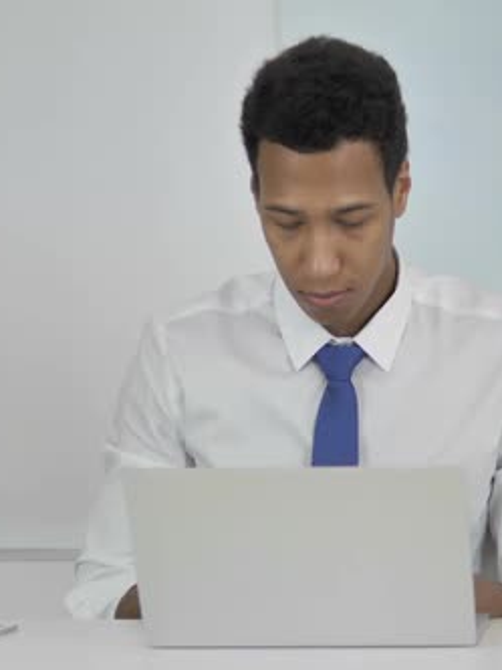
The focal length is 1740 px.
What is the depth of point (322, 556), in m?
1.718
